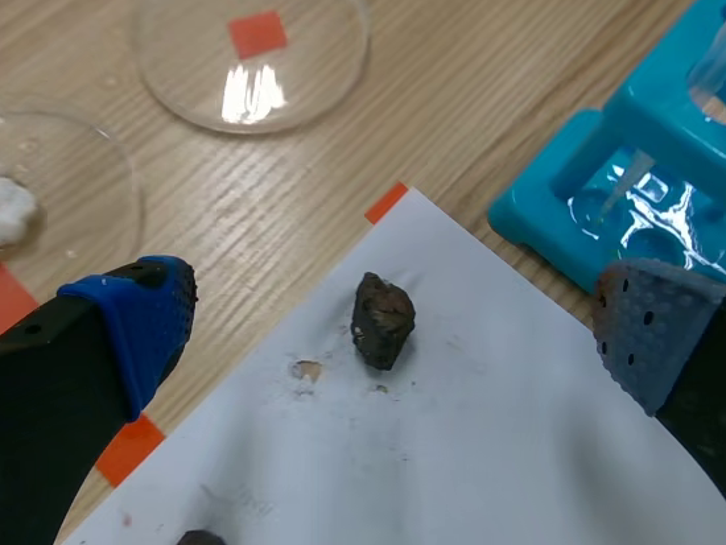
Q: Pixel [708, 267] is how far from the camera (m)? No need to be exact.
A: The depth of pixel [708, 267] is 0.17 m.
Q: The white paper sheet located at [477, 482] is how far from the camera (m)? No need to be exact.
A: The depth of the white paper sheet located at [477, 482] is 0.15 m.
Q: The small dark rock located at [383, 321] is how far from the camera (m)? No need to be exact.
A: The depth of the small dark rock located at [383, 321] is 0.15 m.
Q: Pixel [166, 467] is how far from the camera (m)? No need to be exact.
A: The depth of pixel [166, 467] is 0.15 m.
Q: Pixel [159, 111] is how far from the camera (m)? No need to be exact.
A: The depth of pixel [159, 111] is 0.19 m.
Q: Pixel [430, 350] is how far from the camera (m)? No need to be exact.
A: The depth of pixel [430, 350] is 0.17 m.
